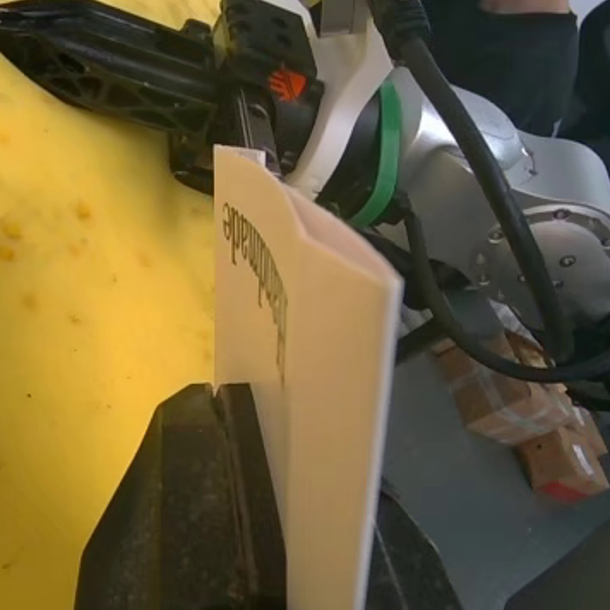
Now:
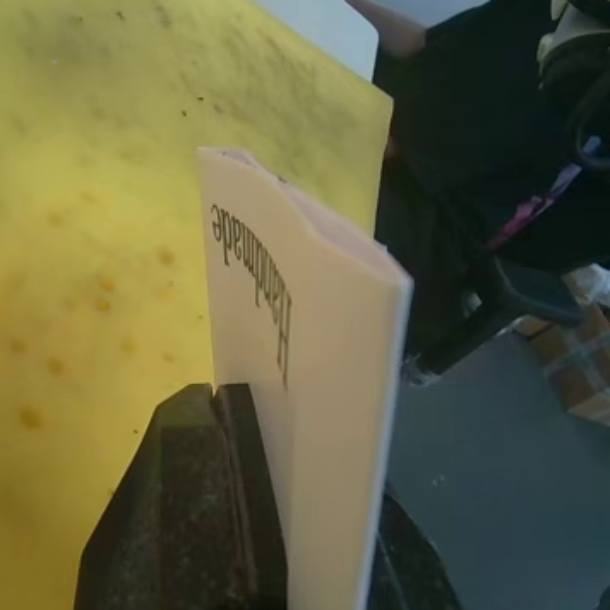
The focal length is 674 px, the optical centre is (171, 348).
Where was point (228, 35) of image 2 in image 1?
[172, 0]
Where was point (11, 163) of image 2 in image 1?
out of view
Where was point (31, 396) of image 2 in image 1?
out of view
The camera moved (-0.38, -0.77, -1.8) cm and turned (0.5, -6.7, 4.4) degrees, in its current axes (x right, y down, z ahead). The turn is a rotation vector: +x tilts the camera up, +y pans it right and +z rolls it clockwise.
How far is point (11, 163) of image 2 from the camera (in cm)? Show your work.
Same point in image 1: out of view, so can't triangulate
Depth: about 20.2 cm
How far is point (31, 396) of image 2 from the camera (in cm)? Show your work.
Same point in image 1: out of view, so can't triangulate
Depth: about 16.0 cm
